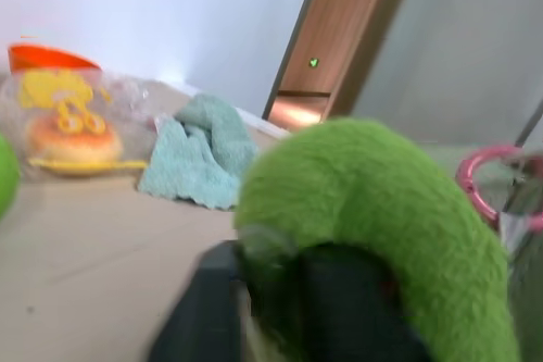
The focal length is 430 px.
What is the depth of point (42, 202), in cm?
33.3
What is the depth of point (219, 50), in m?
0.938
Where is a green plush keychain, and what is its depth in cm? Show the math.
Position in the image: (345, 181)
Opposite edges: (264, 154), (518, 352)
Apparent size = sqrt((518 - 264)^2 + (352 - 154)^2) = 322 px
Actual size ≈ 6.1 cm
Depth = focal length * actual size / apparent size = 430 * 6.1 / 322 = 8.1 cm
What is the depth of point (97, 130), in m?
0.367
